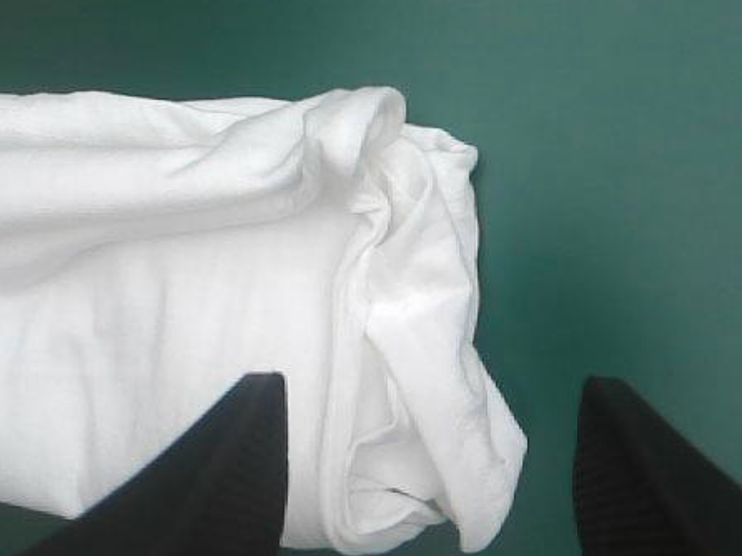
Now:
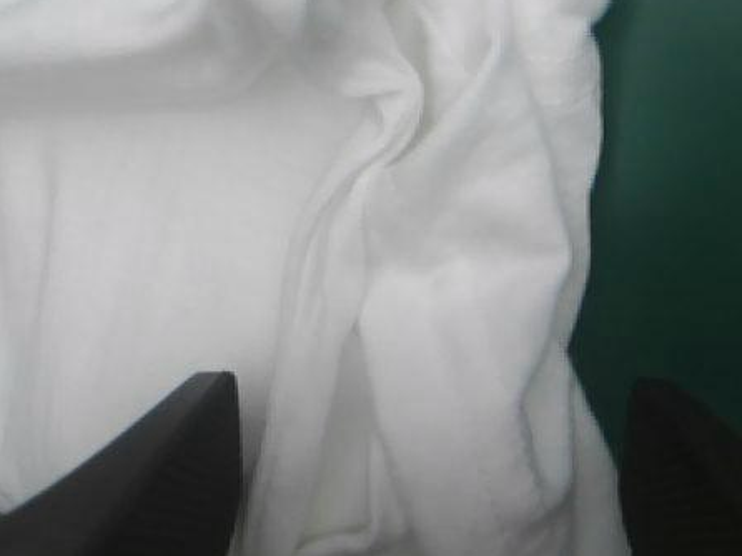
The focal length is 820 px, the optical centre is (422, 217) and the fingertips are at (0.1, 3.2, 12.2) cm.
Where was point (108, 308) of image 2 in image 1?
[215, 343]
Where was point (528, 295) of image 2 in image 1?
[454, 307]
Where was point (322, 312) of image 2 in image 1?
[351, 324]
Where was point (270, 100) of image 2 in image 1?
[302, 220]
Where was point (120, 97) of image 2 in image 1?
[220, 226]
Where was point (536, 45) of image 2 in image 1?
[445, 184]
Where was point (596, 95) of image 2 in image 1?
[474, 209]
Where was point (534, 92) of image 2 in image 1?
[447, 206]
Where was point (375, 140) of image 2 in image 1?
[369, 234]
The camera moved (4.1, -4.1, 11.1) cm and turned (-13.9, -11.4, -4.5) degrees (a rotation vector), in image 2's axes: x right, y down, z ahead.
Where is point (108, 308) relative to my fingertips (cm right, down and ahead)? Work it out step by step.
In image 1: (215, 343)
Lens distortion: small
Corrected for the turn = (215, 343) rotated by (13.9, 11.4, 4.5) degrees = (382, 132)
Parallax in x = 382 - 108 = 274 px
Pixels from centre = 382 - 422 = -40 px
Depth = (focal length * move right - pixels from centre * move ahead) / parallax = (820 * 4.1 - (-40) * 11.1) / 274 = (3362 - (-444)) / 274 = 3806 / 274 = 13.9 cm
Right of the camera = (x - centre x) * depth / focal length = (108 - 422) * 13.9 / 820 = -5.3 cm
Down from the camera = (y - centre y) * depth / focal length = (308 - 217) * 13.9 / 820 = 1.5 cm
From the fingertips = (right, down, depth) - fingertips = (-5.3, 1.5, 13.9) - (0.1, 3.2, 12.2) = (-5.4, -1.7, 1.7) cm
Between the fingers? no
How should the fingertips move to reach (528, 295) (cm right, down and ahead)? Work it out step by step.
In image 1: (454, 307)
Lens distortion: small
Corrected for the turn = (454, 307) rotated by (13.9, 11.4, 4.5) degrees = (622, 115)
Parallax in y = 115 - 295 = -180 px
Pixels from centre = 115 - 217 = -102 px
Depth = (focal length * move down - pixels from centre * move ahead) / parallax = (820 * (-4.1) - (-102) * 11.1) / (-180) = (-3362 - (-1132.2)) / (-180) = -2229.8 / (-180) = 12.4 cm
Right of the camera = (x - centre x) * depth / focal length = (528 - 422) * 12.4 / 820 = 1.6 cm
Down from the camera = (y - centre y) * depth / focal length = (295 - 217) * 12.4 / 820 = 1.2 cm
From the fingertips = (right, down, depth) - fingertips = (1.6, 1.2, 12.4) - (0.1, 3.2, 12.2) = (1.5, -2.0, 0.2) cm
Between the fingers? no
